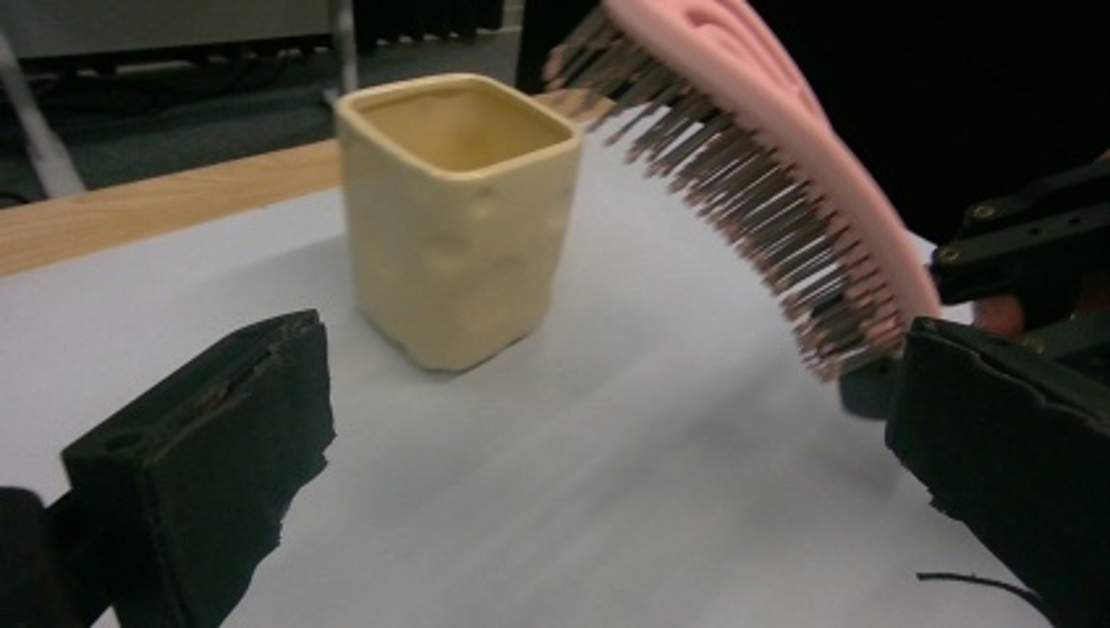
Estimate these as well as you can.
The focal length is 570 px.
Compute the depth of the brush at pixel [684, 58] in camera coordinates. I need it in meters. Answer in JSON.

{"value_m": 0.102}

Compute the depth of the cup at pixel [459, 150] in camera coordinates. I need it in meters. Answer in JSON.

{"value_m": 0.289}

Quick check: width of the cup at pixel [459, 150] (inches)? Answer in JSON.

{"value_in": 3.8}

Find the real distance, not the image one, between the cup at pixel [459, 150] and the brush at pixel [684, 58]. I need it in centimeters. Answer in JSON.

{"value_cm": 20.3}

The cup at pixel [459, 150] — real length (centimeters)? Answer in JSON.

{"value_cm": 13.7}

